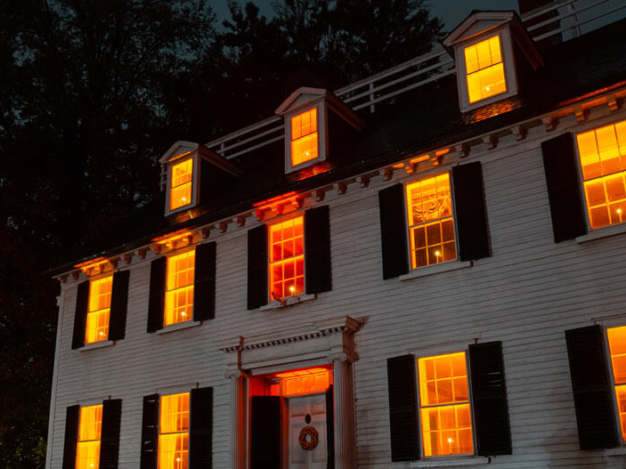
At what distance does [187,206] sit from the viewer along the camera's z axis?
640 inches

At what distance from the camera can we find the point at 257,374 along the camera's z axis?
504 inches

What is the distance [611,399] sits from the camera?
375 inches

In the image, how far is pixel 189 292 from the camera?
1467cm

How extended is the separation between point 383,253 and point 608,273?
3735mm

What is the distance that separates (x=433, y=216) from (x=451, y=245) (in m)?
0.66

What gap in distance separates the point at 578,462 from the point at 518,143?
5.32 meters

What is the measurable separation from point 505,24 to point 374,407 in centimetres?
742

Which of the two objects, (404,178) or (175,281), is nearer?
(404,178)

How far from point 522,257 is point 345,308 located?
3.26m

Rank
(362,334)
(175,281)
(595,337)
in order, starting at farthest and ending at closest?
1. (175,281)
2. (362,334)
3. (595,337)

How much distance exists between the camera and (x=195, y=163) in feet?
54.2

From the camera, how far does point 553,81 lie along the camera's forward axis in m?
12.8

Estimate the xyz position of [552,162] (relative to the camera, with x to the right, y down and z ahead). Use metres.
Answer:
(3.83, -1.10, 11.22)

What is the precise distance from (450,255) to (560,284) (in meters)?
1.94

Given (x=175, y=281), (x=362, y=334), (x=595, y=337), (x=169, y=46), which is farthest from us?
(x=169, y=46)

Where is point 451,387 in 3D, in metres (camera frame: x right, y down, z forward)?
(2.28, 2.57, 10.85)

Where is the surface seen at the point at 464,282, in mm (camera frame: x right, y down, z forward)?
(2535, 863, 11362)

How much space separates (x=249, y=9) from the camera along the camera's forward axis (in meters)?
28.6

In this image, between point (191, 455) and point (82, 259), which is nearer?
point (191, 455)

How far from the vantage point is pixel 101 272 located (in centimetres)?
1628

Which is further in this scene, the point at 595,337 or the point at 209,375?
the point at 209,375

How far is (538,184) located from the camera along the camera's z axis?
11366 mm
